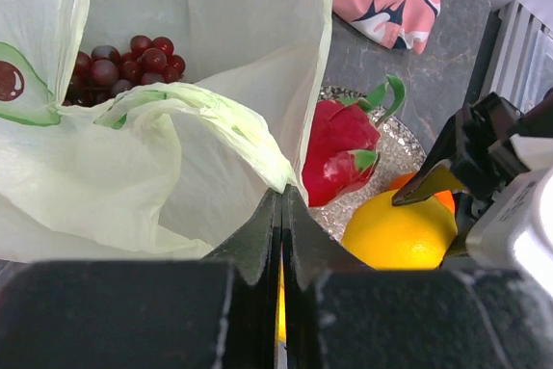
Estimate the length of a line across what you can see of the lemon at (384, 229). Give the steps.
True size ≈ 8.0 cm
Edges: (346, 228), (456, 231)
Size in the image = sqrt((456 - 346)^2 + (231 - 228)^2) = 110 px
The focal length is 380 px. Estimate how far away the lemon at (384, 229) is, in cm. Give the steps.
Distance = focal length * true size / size in the image = 380 * 8.0 / 110 = 27.6 cm
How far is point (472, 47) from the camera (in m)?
0.576
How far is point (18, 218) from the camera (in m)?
0.207
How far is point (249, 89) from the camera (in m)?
0.250
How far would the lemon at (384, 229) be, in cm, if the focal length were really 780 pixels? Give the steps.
Distance = focal length * true size / size in the image = 780 * 8.0 / 110 = 56.7 cm
